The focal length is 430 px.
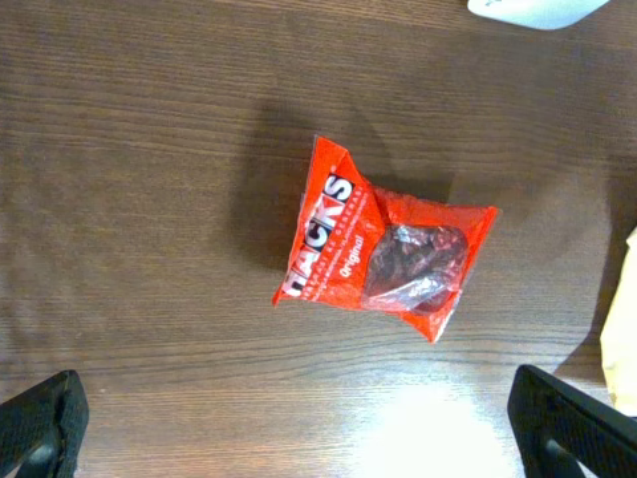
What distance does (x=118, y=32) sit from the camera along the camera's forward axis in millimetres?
285

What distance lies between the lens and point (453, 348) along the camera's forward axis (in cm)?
36.9

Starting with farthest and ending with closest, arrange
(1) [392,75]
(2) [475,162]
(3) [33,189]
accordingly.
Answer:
(2) [475,162] → (1) [392,75] → (3) [33,189]

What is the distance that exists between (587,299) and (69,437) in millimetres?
423

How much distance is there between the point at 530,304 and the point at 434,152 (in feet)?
0.526

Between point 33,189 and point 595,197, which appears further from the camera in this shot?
point 595,197

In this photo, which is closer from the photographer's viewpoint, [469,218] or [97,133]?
[97,133]

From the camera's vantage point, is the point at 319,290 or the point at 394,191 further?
the point at 394,191

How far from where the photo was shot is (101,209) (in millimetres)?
295

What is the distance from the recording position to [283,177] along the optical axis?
1.052ft

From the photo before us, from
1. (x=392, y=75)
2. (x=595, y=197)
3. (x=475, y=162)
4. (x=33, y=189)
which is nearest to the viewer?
(x=33, y=189)

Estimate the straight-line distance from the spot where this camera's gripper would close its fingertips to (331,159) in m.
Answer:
0.213

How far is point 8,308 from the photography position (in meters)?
0.289

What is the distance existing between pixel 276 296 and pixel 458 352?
0.172 meters

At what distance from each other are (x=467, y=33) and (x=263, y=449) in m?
0.366

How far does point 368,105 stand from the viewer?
32.8 cm

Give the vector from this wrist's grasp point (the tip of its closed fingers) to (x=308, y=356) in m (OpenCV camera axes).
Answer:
(-0.004, 0.059, 0.247)

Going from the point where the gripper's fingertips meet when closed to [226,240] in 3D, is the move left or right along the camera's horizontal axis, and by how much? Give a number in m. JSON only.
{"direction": "left", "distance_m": 0.064}

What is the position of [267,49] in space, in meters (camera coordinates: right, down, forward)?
(-0.037, -0.136, 0.307)

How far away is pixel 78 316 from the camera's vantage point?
30.0cm

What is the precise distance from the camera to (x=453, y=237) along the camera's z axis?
1.035 feet

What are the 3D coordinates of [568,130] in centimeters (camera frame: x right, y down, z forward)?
(21.0, -9.1, 36.8)

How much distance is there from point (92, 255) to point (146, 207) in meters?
0.051

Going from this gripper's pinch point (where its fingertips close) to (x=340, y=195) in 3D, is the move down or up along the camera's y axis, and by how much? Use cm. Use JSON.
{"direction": "up", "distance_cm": 6.3}

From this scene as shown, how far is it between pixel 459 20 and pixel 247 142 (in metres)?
0.190

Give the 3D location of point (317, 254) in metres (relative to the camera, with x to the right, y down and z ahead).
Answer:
(-0.001, 0.010, 0.294)

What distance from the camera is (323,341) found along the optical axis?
0.343 m
